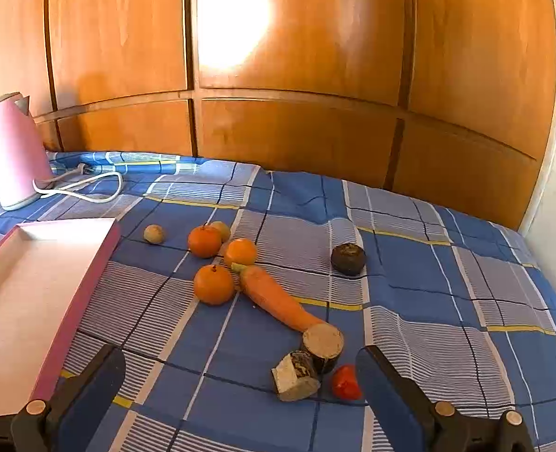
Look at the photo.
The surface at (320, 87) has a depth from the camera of 47.0 cm.
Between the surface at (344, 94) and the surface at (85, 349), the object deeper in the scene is the surface at (344, 94).
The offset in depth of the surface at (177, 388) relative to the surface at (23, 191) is -22.6 cm.
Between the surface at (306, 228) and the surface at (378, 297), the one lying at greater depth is the surface at (306, 228).
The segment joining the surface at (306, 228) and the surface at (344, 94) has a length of 26.5 cm.
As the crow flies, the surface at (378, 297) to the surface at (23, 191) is 64.9 cm.
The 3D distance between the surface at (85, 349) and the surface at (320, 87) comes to 51.4 cm.
